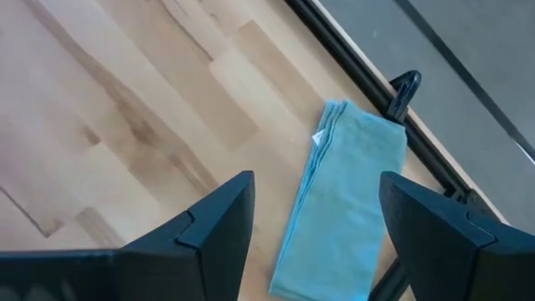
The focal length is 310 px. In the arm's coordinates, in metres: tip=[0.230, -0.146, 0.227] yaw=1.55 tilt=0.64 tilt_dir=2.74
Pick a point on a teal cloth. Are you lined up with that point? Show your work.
Teal cloth: pixel (345, 199)
Going straight down, the gripper lands at: (248, 197)
Offset right in the image ≈ 0.113 m
Offset up in the image ≈ -0.003 m
Image right, in the arm's axes = (cos(yaw), sin(yaw)) = (cos(1.55), sin(1.55)) = (0.021, 1.000)
Image up, in the arm's axes = (-sin(yaw), cos(yaw)) = (-1.000, 0.021)
Move = offset right × image right + offset up × image up = 0.113 × (0.021, 1.000) + (-0.003) × (-1.000, 0.021) = (0.005, 0.113) m
Target = tip + move = (0.230, -0.146) + (0.005, 0.113) = (0.235, -0.033) m
Length of the move = √(0.005² + 0.113²) = 0.113 m
Lined up (within 0.02 m)? 0.113 ≥ 0.02, so no
